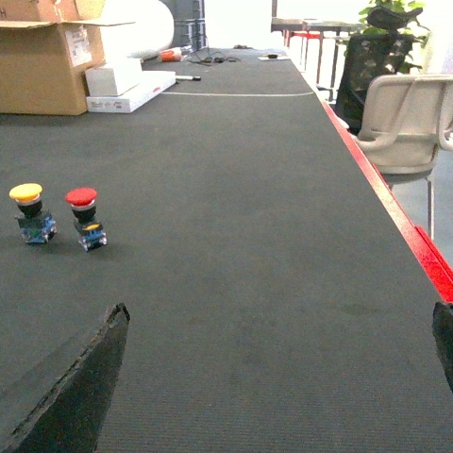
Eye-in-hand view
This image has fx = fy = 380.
Centering the tool tip on the red edge strip seen at (x=452, y=292) calls for a sideways translation of 235 millimeters right.
To be level with the red edge strip seen at (x=452, y=292), the gripper must still advance 283 millimeters.
